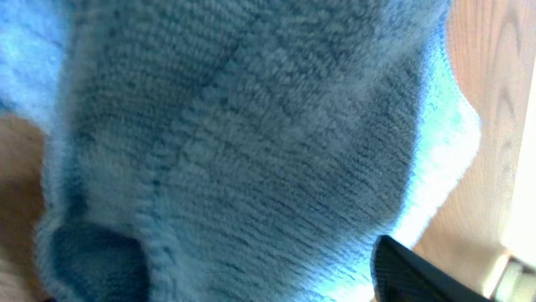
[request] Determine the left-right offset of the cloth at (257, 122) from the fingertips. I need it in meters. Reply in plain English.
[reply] 0.003 m left, more or less.
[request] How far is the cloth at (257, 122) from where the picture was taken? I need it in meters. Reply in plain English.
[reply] Around 0.083 m.
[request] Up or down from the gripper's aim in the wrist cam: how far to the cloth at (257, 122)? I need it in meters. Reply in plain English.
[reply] 0.043 m up in the wrist view.
